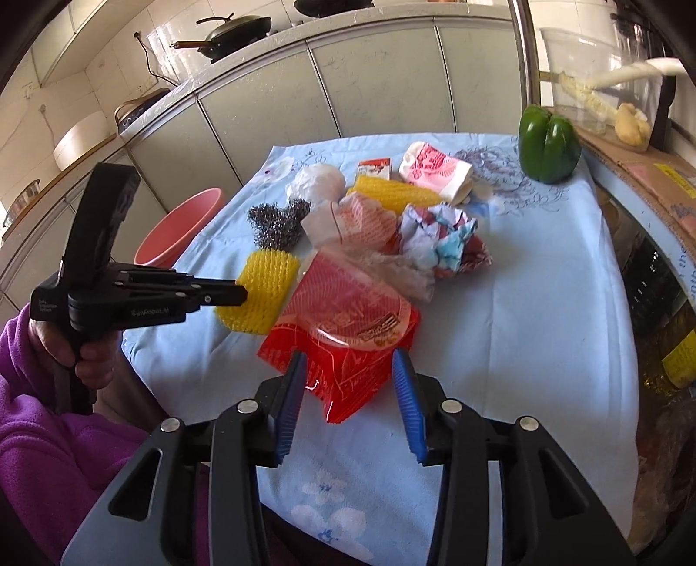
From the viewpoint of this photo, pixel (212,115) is 26.3 inches away.
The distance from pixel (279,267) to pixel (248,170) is 31.1 inches.
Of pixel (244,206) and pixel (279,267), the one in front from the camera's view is pixel (279,267).
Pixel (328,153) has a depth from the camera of 15.5 inches.
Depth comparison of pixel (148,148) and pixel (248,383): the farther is pixel (148,148).
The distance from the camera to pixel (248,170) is 33.3 inches.
